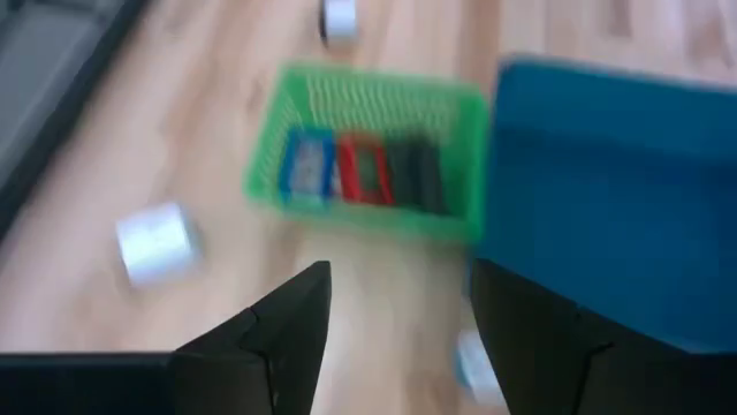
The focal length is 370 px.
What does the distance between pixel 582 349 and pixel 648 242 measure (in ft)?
0.971

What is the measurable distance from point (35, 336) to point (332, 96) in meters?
0.276

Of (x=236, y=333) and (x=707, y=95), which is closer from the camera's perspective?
(x=236, y=333)

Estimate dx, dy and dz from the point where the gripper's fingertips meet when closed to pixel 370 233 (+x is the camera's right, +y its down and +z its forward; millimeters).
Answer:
(-11, -1, 184)

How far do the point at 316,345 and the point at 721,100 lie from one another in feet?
1.084

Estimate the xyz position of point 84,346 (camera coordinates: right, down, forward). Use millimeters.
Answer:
(-202, 95, 260)

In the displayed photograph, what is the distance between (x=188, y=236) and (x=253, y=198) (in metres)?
0.067

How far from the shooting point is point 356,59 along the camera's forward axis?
1.193 feet

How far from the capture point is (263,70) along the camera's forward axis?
14.08 inches

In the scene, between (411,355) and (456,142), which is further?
(456,142)

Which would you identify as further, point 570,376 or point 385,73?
point 385,73

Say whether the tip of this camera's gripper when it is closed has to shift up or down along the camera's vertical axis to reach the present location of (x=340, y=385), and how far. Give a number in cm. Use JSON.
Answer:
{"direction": "down", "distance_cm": 9.9}

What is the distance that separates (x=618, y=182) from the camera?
1.016 feet

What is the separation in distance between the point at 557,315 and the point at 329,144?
240 mm

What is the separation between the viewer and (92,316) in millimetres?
268

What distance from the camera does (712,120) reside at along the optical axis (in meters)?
0.276

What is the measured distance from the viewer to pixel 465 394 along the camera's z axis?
0.818 feet

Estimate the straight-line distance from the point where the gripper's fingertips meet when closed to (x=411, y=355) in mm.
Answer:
171

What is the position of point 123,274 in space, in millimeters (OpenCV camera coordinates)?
(-187, 48, 279)

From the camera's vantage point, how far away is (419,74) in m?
0.356

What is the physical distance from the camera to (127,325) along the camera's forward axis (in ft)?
0.871

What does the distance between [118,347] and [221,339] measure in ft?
0.859

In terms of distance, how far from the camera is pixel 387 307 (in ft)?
0.892

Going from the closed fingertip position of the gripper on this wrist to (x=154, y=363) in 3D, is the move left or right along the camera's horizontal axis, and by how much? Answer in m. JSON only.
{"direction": "left", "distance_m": 0.030}

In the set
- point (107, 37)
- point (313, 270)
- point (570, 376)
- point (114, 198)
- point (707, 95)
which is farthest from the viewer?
point (107, 37)

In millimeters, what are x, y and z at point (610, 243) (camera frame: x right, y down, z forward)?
(188, 26, 290)

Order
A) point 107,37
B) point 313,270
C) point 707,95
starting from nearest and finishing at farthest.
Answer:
1. point 313,270
2. point 707,95
3. point 107,37
